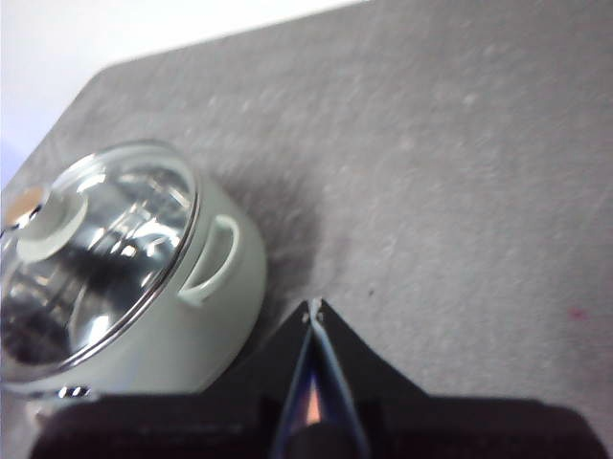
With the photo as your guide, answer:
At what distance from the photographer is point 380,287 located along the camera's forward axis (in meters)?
0.393

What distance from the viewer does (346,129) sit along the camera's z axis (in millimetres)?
534

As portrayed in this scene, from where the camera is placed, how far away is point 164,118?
0.736 m

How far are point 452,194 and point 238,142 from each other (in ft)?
1.056

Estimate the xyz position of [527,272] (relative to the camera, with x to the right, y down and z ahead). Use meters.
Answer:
(0.171, 0.035, 0.348)

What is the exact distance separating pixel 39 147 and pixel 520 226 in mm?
900

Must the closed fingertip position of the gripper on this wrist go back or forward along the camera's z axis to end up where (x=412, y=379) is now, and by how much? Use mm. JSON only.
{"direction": "forward", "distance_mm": 204}

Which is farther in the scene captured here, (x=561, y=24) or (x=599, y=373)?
(x=561, y=24)

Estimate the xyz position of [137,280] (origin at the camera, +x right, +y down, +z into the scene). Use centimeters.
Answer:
(-20.0, 6.0, 49.1)

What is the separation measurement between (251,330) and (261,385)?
0.323 m

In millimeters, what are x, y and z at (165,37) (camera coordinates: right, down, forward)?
(-299, -384, 873)

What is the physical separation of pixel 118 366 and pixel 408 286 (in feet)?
0.788

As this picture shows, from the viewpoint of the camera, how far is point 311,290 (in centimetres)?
42.2

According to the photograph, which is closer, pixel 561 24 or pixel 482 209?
pixel 482 209

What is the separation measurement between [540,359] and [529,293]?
0.169 ft

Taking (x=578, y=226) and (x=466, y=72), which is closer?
(x=578, y=226)

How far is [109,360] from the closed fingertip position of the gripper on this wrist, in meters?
0.235

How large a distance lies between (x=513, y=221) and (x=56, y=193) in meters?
0.378

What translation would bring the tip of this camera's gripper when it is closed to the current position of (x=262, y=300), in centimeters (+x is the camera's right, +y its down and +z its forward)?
(-5.2, 4.8, 30.3)

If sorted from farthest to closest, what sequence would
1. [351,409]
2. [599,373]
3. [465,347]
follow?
[465,347]
[599,373]
[351,409]

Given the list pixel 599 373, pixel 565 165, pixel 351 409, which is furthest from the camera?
pixel 565 165

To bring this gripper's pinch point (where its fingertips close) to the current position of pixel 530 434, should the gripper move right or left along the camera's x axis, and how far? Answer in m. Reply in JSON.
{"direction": "right", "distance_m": 0.027}

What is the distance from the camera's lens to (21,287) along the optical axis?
0.388 meters

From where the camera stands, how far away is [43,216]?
325mm

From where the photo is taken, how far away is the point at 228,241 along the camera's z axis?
1.149 feet

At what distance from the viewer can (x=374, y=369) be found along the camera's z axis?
89mm

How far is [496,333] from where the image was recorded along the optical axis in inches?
13.08
